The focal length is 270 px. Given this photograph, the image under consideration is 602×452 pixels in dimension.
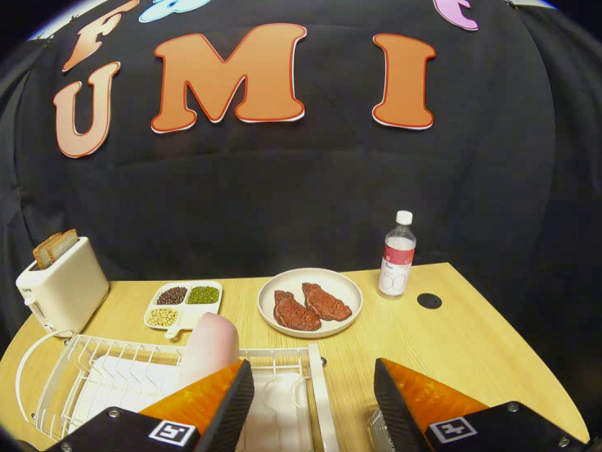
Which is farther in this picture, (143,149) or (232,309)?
(143,149)

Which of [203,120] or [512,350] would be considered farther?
[203,120]

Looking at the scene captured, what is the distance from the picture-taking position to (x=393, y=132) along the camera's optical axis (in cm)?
54.7

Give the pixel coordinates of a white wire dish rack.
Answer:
[320,418]

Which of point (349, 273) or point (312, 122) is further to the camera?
point (349, 273)

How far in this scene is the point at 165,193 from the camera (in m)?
0.58

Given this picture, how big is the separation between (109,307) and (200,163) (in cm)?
42.0

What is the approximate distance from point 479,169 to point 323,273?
20.13 inches

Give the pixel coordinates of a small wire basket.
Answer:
[381,438]

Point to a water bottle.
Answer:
[397,255]

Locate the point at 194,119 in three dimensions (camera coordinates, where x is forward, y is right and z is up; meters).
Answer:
(0.511, -0.231, 0.271)

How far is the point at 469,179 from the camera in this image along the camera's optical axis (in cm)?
59.4

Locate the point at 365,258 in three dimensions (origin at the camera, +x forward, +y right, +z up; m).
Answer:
(0.667, 0.164, -0.093)

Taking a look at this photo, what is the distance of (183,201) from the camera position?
1.931ft

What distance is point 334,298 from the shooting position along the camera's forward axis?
0.48m

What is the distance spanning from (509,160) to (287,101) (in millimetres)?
586

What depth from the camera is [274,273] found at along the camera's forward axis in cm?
67.1

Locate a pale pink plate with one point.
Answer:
(209, 344)

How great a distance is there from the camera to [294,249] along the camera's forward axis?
649 millimetres

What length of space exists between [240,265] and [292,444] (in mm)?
511

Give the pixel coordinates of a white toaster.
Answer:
[62, 287]

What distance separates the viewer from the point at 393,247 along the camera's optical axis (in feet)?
1.49
